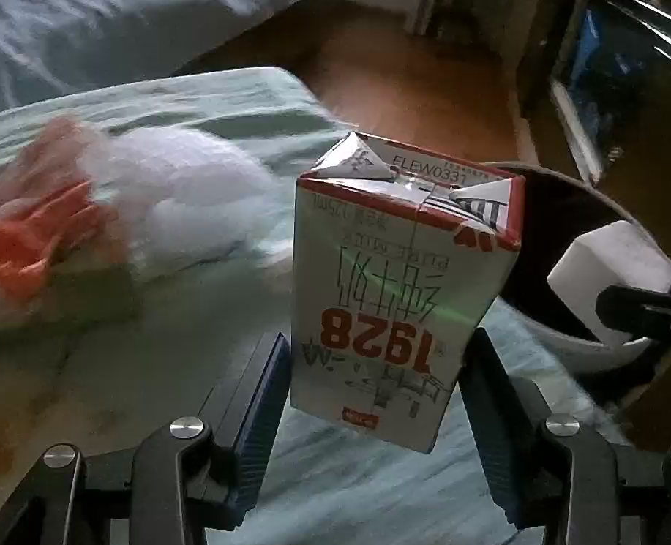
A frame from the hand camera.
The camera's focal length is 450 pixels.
1. Along the viewing direction, how far away is the blue bed at pixel x=61, y=18 (cm)? Answer N/A if you can't see it.
About 49.2 cm from the camera.
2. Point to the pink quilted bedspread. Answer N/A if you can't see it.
N/A
3. Locate a green bedspread and estimate the distance from the camera (cm). Answer N/A if you can't see it.
x=91, y=384, 18.3 cm
